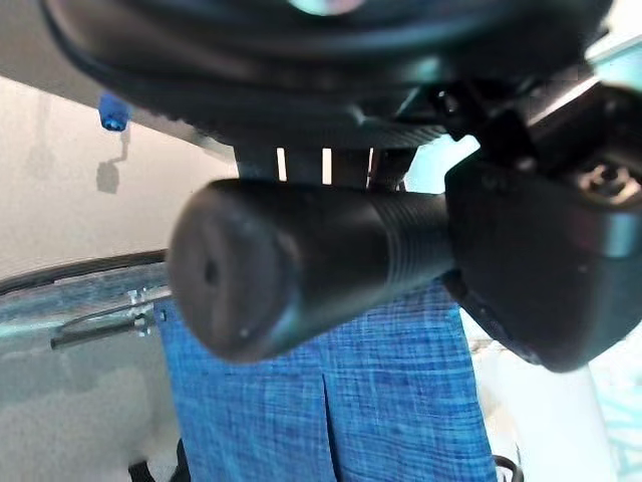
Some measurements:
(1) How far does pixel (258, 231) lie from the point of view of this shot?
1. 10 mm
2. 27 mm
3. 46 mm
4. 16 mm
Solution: 3. 46 mm
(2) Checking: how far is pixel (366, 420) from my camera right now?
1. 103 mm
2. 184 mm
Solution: 2. 184 mm
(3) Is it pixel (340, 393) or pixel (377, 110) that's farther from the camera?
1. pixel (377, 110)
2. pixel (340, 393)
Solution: 2. pixel (340, 393)
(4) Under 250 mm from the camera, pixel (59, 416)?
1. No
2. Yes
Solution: 1. No
